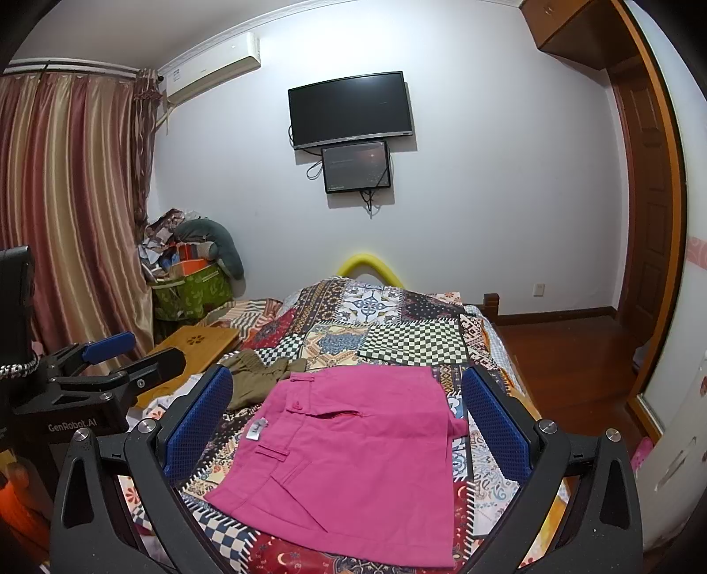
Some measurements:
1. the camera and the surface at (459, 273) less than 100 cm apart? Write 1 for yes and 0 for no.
0
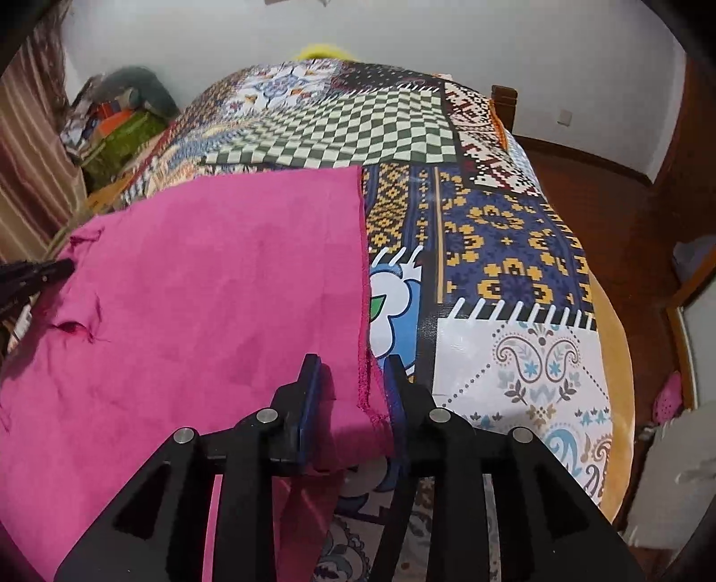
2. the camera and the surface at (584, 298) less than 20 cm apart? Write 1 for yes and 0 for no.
1
